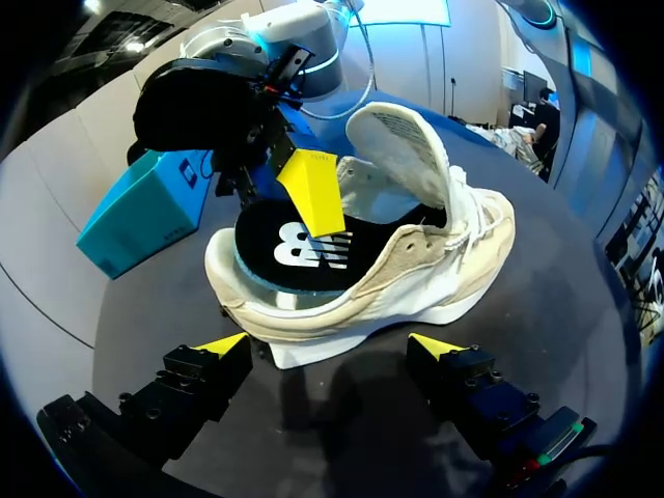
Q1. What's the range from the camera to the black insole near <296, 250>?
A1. 4.9 in

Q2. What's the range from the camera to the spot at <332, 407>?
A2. 5.9 in

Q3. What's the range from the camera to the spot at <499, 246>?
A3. 5.8 in

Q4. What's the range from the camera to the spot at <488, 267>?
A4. 5.8 in

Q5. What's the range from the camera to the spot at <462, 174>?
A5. 5.7 in

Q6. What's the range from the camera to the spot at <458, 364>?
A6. 2.4 in

